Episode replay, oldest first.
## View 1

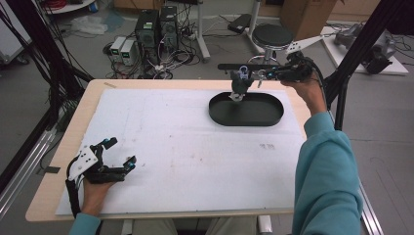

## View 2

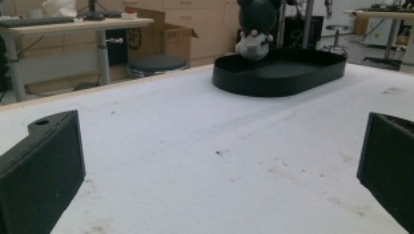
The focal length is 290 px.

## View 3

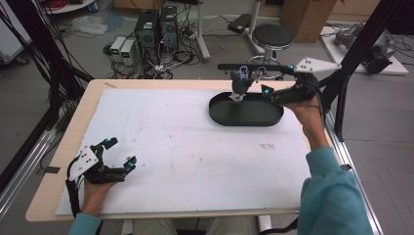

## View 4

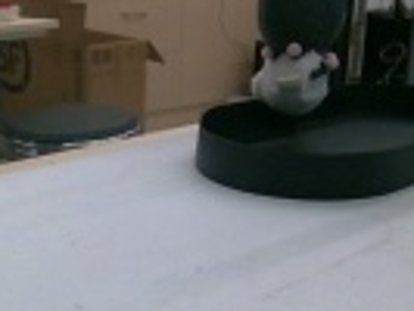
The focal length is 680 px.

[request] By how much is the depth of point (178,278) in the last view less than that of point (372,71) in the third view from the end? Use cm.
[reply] 28.0 centimeters.
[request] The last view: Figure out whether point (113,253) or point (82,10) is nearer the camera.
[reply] Point (113,253).
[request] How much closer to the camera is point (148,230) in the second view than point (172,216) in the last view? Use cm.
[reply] 20.9 centimeters.
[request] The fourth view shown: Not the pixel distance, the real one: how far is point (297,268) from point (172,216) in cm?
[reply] 9.4 centimeters.
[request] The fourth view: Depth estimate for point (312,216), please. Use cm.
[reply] 39.4 centimeters.
